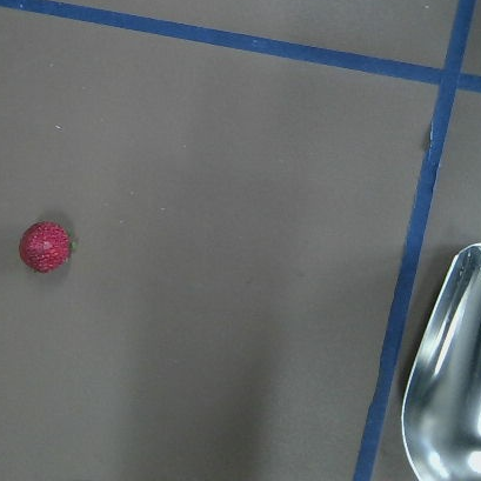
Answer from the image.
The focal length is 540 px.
Do you know how wide the strawberry is in millimetres? -> Side to side, the width of the strawberry is about 31mm.
